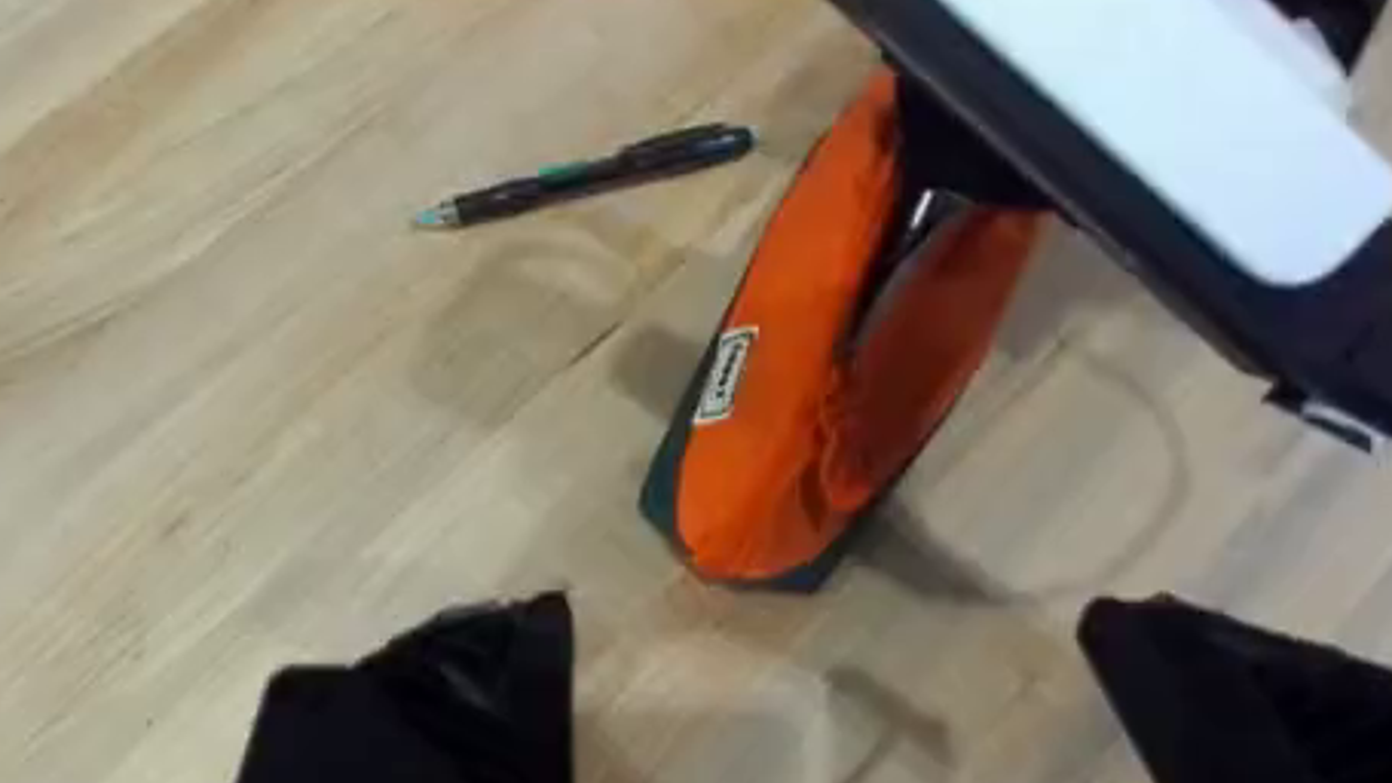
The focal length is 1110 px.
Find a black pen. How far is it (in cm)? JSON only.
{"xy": [588, 178], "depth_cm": 46.0}
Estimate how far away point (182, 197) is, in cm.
45.4
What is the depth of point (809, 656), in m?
0.417
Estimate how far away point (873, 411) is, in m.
0.352
